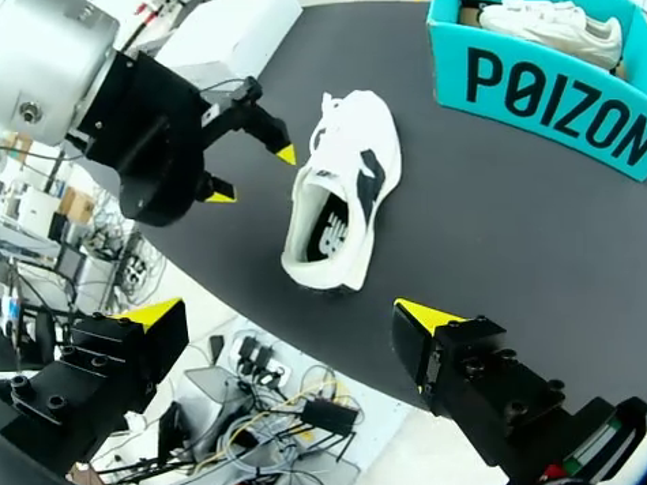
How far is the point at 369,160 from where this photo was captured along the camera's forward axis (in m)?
0.344

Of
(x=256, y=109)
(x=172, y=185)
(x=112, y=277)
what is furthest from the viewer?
(x=112, y=277)

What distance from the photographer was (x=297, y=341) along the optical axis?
0.391 metres

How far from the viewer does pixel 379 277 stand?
37.3 centimetres

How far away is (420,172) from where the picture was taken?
380 mm

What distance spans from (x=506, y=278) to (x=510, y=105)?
0.748 feet

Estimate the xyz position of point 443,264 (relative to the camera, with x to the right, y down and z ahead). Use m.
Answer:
(0.153, 0.032, 0.346)

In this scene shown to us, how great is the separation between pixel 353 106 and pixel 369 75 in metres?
0.142

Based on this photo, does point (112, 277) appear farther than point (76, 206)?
No

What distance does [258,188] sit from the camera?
0.473 m

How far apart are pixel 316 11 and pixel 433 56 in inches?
17.22

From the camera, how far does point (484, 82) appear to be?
11.42 inches

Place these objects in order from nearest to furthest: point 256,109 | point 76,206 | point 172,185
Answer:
point 172,185 < point 256,109 < point 76,206

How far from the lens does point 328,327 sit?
38.1 cm

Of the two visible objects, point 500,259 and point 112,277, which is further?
point 112,277

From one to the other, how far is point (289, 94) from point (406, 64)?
9.11 inches

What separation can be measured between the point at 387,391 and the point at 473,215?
0.250m

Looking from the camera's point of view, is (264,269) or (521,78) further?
(264,269)

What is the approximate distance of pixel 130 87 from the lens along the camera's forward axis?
12.5cm

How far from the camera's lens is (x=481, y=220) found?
33.8cm

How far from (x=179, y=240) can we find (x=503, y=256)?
1.798ft

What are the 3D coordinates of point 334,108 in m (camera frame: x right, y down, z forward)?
(0.017, -0.174, 0.348)

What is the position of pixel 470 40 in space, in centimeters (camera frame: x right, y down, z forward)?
(17.8, -21.9, 23.8)
